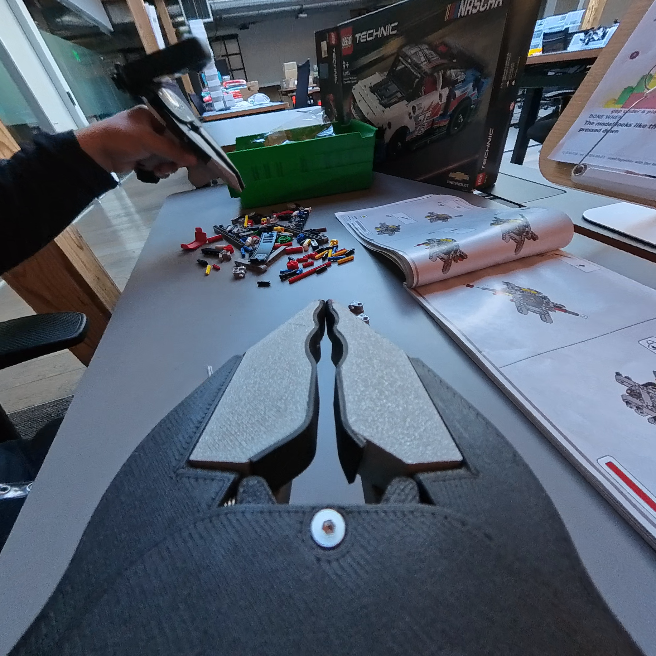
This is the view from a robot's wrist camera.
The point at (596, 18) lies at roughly 4284 millimeters from the camera.
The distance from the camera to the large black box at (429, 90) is 506 millimeters.
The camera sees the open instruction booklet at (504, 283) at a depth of 296 millimeters.
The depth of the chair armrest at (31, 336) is 354 millimeters.
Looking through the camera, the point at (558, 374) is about 208 millimeters away.
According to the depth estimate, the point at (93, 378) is 266 millimeters from the camera.
